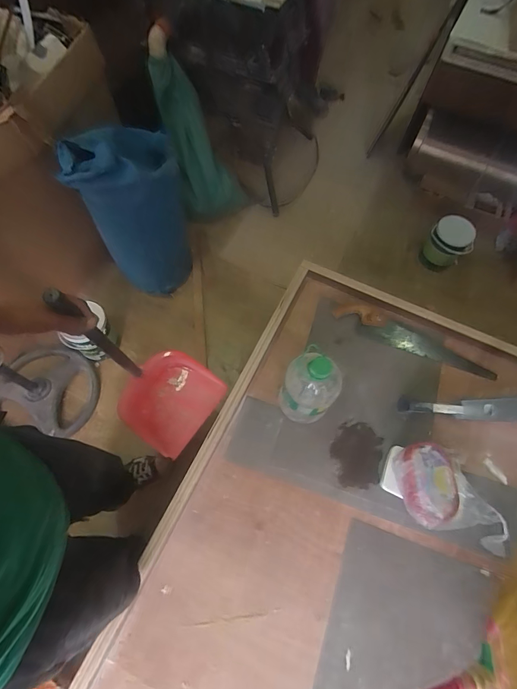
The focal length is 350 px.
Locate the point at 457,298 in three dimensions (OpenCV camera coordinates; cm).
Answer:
(102.3, -23.7, 179.6)

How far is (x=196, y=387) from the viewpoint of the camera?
3.574ft

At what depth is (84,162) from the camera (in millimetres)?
1083

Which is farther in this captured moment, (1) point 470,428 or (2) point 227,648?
(1) point 470,428

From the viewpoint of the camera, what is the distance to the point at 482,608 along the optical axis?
881mm

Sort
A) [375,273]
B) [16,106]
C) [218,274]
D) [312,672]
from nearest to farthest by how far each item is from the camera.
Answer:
1. [312,672]
2. [16,106]
3. [218,274]
4. [375,273]

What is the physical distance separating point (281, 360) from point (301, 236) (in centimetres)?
107.1

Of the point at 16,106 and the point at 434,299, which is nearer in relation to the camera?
the point at 16,106

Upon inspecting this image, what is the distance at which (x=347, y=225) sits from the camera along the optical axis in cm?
192.6

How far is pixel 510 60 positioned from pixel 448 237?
65.6 centimetres

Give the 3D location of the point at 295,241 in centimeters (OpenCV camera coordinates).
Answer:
(20.6, -58.2, 197.1)

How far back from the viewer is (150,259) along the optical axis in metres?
1.468

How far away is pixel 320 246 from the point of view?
6.408 feet

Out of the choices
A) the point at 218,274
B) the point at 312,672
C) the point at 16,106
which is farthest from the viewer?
the point at 218,274

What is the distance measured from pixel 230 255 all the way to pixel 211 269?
120mm

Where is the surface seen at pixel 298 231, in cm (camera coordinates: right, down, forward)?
(22.4, -64.0, 197.5)

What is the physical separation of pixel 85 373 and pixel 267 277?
2.990ft

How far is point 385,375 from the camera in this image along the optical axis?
1.152 m

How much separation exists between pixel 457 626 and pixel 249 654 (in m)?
0.515

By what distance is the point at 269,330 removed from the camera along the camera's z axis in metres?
1.169

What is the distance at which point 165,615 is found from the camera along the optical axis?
848mm

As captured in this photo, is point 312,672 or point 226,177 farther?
point 226,177

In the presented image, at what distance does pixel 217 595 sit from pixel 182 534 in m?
0.167
